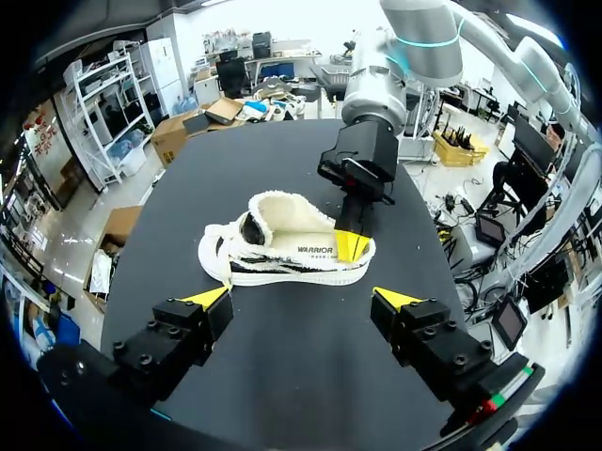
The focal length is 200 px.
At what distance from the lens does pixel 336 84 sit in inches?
38.95

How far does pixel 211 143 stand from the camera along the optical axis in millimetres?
576

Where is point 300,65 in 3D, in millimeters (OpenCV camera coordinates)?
(-51, -3292, 3276)

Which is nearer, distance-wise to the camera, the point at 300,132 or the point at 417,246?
the point at 417,246

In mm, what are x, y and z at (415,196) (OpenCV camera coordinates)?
(244, -51, 381)

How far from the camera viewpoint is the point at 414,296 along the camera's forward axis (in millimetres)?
253

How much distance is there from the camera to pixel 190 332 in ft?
0.199

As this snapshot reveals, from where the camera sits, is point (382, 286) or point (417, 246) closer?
point (382, 286)

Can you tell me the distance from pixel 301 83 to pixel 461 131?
1773 millimetres

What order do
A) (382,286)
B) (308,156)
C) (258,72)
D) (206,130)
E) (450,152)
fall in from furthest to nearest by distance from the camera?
(258,72) → (450,152) → (206,130) → (308,156) → (382,286)

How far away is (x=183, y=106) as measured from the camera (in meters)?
2.578

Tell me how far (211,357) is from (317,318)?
165 millimetres

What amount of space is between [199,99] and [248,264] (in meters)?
3.862

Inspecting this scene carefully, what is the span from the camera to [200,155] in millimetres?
533

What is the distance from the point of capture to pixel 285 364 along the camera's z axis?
0.208 metres

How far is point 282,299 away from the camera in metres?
0.267

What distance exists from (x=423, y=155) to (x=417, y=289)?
1.838m

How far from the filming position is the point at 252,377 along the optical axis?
7.67 inches

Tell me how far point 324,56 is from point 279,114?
11.447 ft

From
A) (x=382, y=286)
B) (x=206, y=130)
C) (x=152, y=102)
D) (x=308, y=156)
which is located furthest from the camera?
(x=152, y=102)

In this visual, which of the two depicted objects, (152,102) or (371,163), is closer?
(371,163)

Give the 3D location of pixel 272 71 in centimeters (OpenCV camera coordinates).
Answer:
(-62.9, -306.0, 322.4)

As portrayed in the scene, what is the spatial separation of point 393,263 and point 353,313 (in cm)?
10.6
